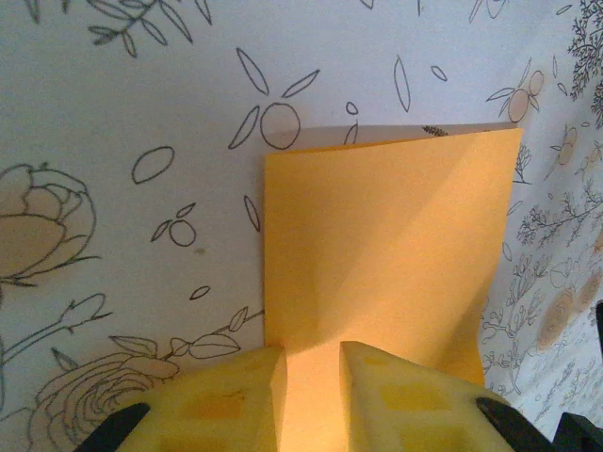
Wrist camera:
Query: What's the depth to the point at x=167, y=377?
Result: 3.0 inches.
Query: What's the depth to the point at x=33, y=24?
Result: 1.9 inches.
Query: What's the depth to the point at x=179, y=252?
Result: 2.8 inches.
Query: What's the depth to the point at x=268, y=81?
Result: 2.7 inches.
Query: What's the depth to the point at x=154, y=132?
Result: 2.4 inches.
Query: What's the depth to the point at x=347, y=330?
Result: 4.1 inches.
